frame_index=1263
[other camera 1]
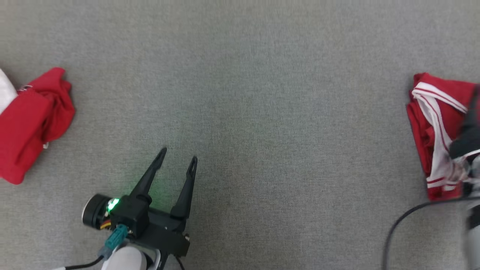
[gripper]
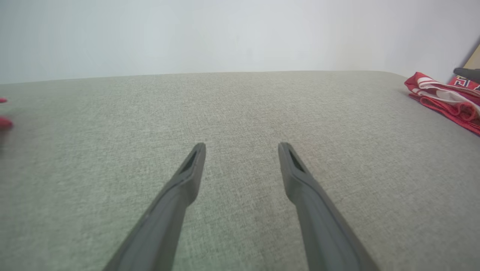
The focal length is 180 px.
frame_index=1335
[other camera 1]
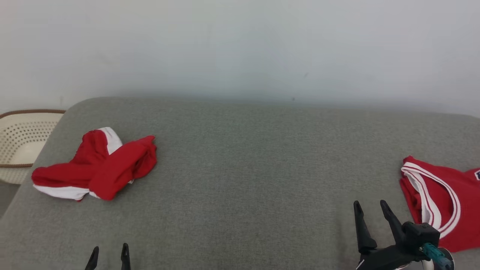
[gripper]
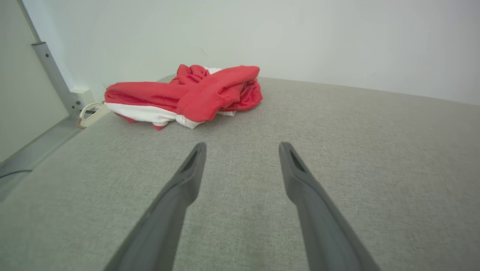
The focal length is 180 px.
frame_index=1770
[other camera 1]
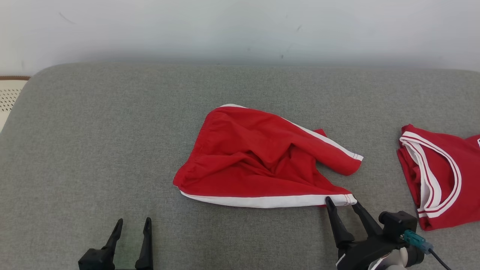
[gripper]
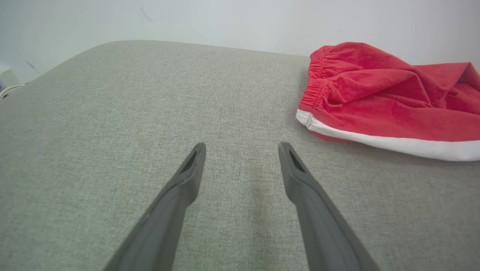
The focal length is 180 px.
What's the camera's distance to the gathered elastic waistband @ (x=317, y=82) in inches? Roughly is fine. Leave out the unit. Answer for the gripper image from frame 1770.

7

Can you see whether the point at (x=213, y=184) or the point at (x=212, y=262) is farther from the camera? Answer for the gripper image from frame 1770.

point at (x=213, y=184)

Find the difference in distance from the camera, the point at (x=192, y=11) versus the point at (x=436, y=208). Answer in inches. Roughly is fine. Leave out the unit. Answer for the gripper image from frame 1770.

13

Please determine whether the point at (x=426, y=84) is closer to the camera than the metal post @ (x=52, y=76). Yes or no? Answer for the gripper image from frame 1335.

Yes

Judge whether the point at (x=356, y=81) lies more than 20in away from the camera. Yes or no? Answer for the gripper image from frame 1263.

No

